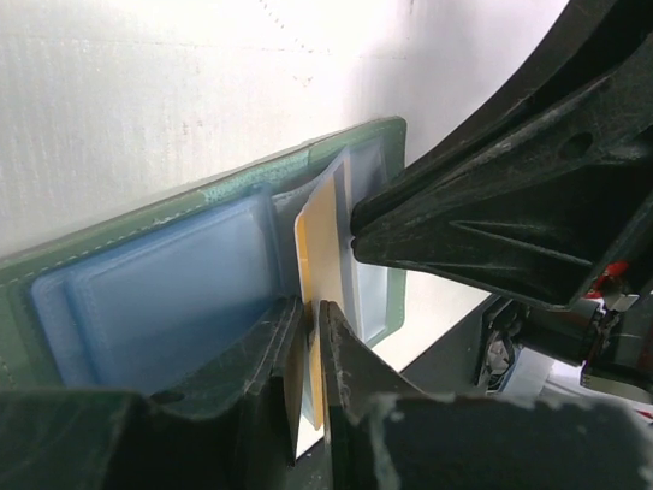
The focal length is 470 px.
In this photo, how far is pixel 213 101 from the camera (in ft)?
0.404

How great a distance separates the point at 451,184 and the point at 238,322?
0.082m

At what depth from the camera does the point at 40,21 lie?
8.8 centimetres

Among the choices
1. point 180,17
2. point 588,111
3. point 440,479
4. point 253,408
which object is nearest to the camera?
point 440,479

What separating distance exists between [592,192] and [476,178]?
0.118 feet

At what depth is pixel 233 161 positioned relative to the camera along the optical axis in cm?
13.3

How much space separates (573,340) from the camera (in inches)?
15.71

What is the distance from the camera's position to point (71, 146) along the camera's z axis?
3.87 inches

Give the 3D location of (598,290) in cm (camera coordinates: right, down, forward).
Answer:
(9.5, 1.6, 16.5)

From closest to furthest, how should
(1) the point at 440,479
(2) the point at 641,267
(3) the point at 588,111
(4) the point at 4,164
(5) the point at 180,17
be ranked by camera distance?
(1) the point at 440,479
(4) the point at 4,164
(5) the point at 180,17
(3) the point at 588,111
(2) the point at 641,267

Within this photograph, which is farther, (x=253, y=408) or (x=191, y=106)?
(x=191, y=106)

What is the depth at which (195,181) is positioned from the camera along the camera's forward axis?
12.5 cm

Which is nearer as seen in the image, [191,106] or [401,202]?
[191,106]

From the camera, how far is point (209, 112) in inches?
4.84

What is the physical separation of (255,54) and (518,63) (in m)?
0.212

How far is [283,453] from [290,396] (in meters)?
0.013

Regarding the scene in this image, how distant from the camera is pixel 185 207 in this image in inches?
4.82

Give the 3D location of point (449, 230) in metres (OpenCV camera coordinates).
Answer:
(0.041, -0.005, 0.162)

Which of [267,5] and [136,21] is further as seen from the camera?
[267,5]

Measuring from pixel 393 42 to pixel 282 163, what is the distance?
72 mm

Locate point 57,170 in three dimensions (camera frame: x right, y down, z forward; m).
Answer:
(-0.057, -0.016, 0.097)

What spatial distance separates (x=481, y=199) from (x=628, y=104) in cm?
4.7

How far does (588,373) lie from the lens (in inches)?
15.22
